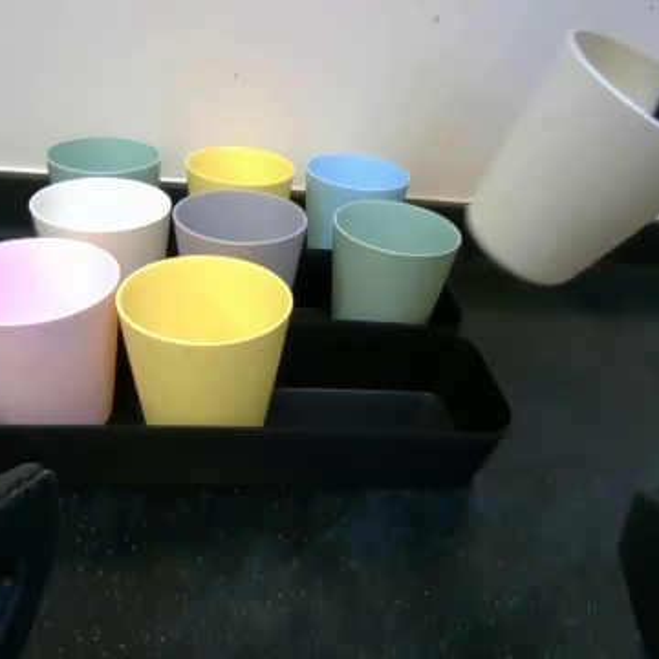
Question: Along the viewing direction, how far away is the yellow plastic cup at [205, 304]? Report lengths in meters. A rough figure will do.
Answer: It's 0.31m away.

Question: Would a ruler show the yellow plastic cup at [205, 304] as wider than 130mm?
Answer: nope

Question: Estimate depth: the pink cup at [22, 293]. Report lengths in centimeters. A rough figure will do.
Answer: 30cm, roughly.

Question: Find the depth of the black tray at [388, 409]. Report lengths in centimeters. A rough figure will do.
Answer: About 35cm.

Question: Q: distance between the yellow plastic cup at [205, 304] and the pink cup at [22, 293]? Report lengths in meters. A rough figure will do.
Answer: Around 0.09m.

